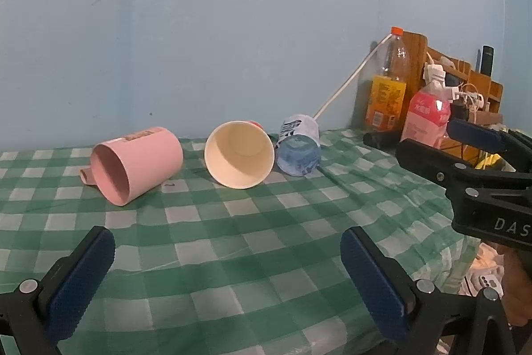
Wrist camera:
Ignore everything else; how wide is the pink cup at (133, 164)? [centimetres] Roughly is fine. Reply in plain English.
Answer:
Side to side, the width of the pink cup at (133, 164) is about 7 centimetres.
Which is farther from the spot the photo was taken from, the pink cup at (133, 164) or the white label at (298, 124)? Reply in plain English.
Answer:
Of the pink cup at (133, 164) and the white label at (298, 124), the one farther from the camera is the white label.
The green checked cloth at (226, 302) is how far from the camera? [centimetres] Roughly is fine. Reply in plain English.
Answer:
The green checked cloth at (226, 302) is at a depth of 19 centimetres.
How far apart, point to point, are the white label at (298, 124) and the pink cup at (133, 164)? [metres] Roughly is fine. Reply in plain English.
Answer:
The vector from the white label at (298, 124) to the pink cup at (133, 164) has a length of 0.25 metres.
